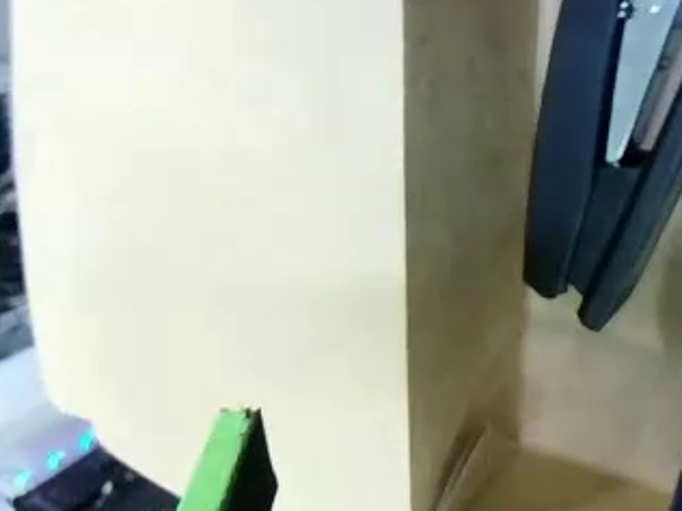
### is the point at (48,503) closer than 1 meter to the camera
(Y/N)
N

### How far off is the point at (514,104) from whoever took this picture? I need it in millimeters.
roughly 247 millimeters

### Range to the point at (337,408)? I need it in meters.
roughly 0.244 meters

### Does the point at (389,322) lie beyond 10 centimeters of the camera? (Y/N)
Y

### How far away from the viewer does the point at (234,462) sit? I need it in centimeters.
roughly 12.8 centimeters

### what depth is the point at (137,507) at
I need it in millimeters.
roughly 1762 millimeters

